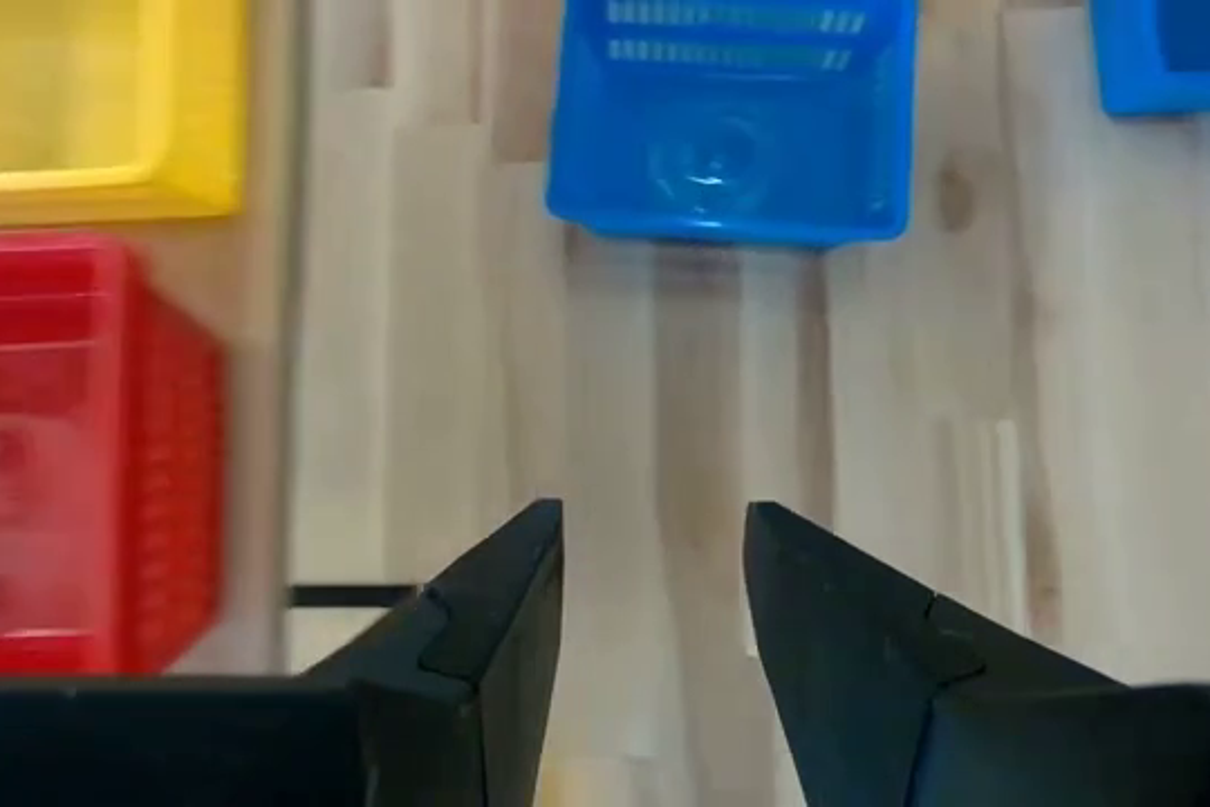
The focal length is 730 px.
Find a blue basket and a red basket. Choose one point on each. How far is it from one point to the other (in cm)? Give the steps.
Blue basket: pixel (733, 124), depth ~ 37.3 cm
Red basket: pixel (50, 373), depth ~ 22.6 cm
Offset in the image plane ~ 27.7 cm
Depth offset = 37.3 - 22.6 = 14.7 cm
Distance = sqrt(offset in the image plane**2 + depth offset**2) = sqrt(27.7**2 + 14.7**2) = 31.4 cm
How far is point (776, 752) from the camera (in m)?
0.347
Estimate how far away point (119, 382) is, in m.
0.159
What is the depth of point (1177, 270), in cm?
35.6
